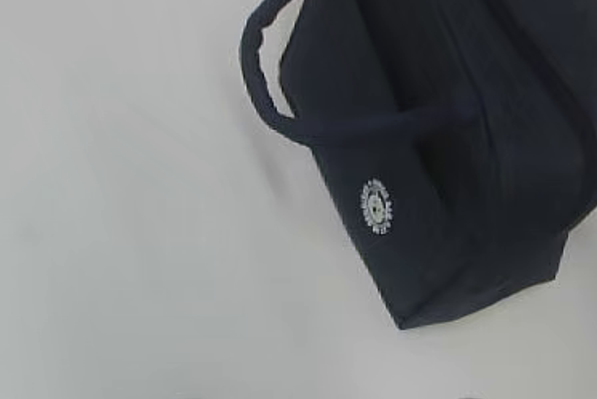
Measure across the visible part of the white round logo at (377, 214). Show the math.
Actual size ≈ 3.5 cm
Endpoints: (373, 180), (380, 234)
Size in pixels = √((380 - 373)² + (234 - 180)²) = 54 px
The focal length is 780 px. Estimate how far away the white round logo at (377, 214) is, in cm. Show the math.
Distance from the camera = focal length × actual size / size in pixels = 780 × 3.5 / 54 = 50.6 cm
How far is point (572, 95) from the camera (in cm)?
39.5
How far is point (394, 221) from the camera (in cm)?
47.9
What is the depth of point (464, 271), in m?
0.443
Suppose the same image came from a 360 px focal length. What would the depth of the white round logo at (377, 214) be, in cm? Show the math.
Distance from the camera = focal length × actual size / size in pixels = 360 × 3.5 / 54 = 23.3 cm
